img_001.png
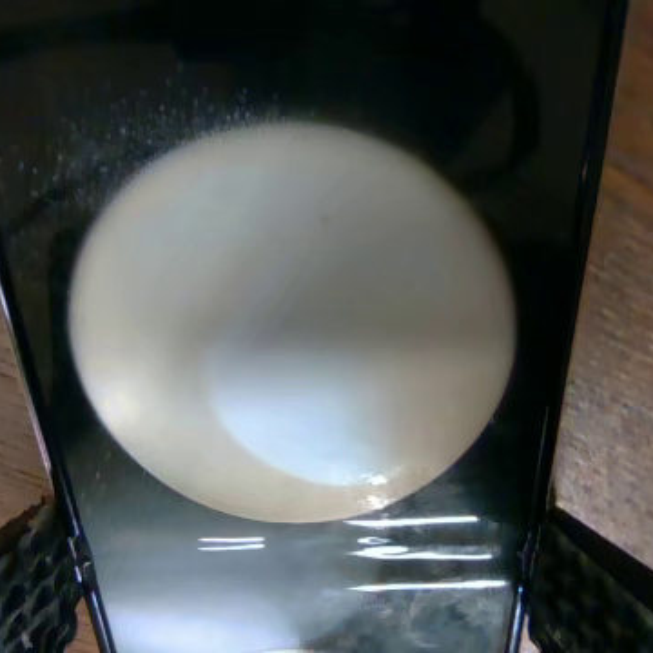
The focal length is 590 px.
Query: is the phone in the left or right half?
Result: left
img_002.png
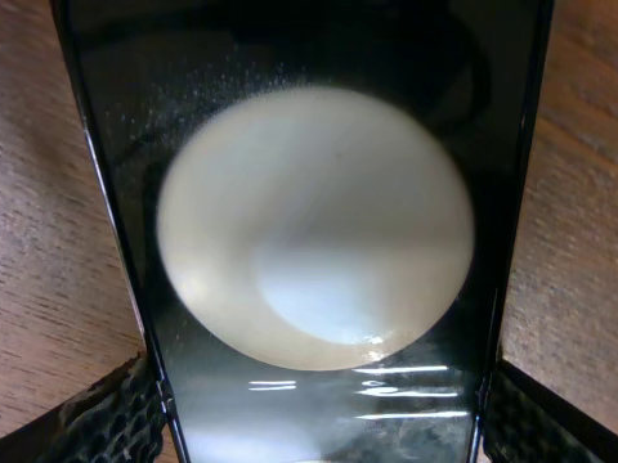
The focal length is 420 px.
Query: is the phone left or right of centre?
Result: left
